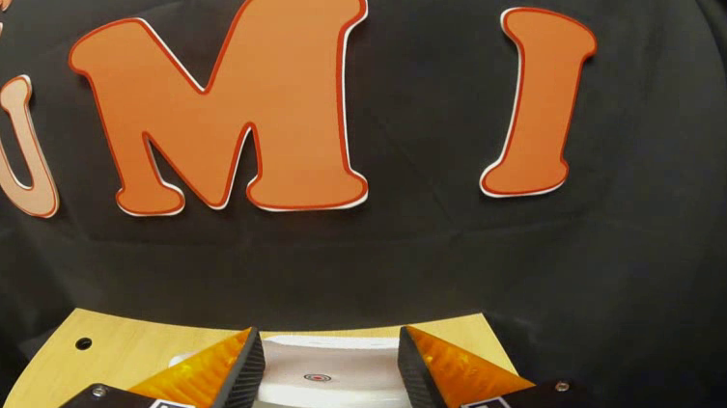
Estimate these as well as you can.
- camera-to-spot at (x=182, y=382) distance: 3 inches
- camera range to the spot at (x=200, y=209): 14 inches
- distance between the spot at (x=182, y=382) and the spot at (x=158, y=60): 13 inches
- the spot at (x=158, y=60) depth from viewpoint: 9 inches
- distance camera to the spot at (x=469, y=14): 10 inches
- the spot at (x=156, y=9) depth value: 8 inches
